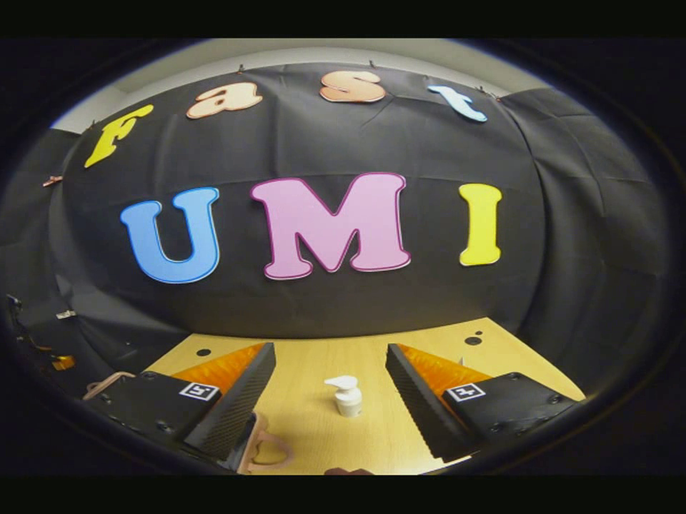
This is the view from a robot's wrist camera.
> delta depth the surface at (356,261) vs the surface at (346,434), in inches? Answer in a sentence.
Measured from the camera, the surface at (356,261) sits behind the surface at (346,434) by 10.8 in.
> What's the depth to the surface at (319,384), in inches? Answer in a sentence.
The range from the camera to the surface at (319,384) is 17.7 in.
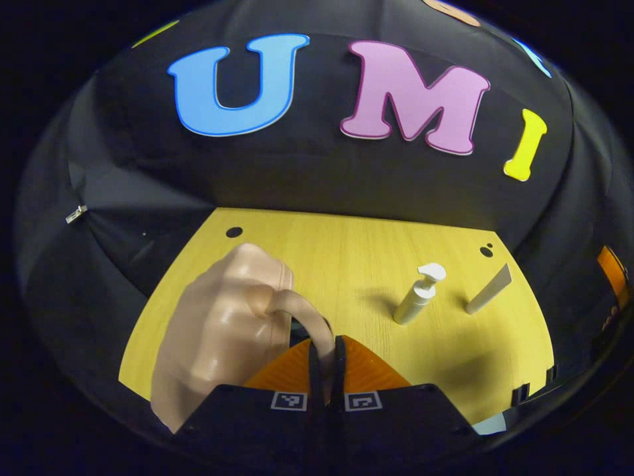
> delta depth the surface at (408,208) vs the surface at (414,350), in inches? Answer in a sentence.
Measured from the camera, the surface at (408,208) sits behind the surface at (414,350) by 10.0 in.
> What's the depth to the surface at (475,275), in inches? Answer in a sentence.
The range from the camera to the surface at (475,275) is 19.5 in.
